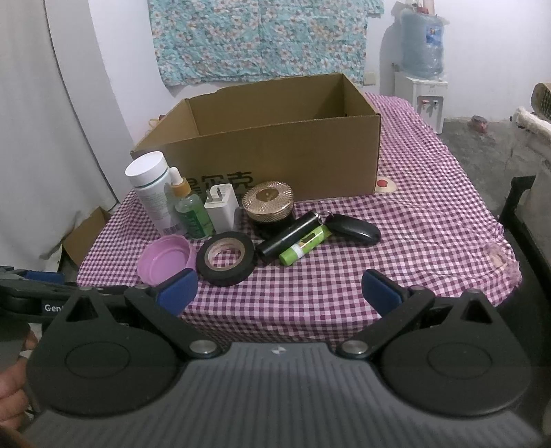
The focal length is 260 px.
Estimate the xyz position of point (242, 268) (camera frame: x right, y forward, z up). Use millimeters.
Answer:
(-38, 256, -55)

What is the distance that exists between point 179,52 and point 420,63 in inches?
57.11

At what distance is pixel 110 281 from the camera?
27.4cm

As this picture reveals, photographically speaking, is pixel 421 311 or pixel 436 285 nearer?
pixel 421 311

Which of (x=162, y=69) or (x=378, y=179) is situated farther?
(x=162, y=69)

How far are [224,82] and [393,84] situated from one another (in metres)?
1.093

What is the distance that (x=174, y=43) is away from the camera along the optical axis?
123.8 cm

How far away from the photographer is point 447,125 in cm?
146.9

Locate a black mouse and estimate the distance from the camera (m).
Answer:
(354,229), 0.262 m

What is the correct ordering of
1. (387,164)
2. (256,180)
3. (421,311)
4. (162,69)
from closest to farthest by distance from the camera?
(421,311)
(256,180)
(387,164)
(162,69)

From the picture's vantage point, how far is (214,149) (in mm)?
290

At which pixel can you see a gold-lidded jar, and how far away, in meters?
[269,205], 0.275 meters

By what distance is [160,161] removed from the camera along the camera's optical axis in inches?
10.33

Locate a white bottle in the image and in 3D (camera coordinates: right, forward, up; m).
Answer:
[151, 193], at (-0.149, 0.272, 0.024)

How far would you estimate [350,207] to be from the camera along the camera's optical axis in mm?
316

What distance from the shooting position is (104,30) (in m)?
0.722

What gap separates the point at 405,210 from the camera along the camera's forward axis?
0.287 metres

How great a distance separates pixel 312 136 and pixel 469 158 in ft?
4.735

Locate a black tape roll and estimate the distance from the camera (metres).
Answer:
(228, 257), 0.287 metres

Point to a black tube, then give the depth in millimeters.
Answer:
[292, 234], 266 millimeters

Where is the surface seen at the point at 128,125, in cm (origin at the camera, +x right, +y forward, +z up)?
(-71.4, 101.5, 41.9)

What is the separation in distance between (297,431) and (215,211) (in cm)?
27.0

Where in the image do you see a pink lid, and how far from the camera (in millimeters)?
[166, 260], 298 millimeters
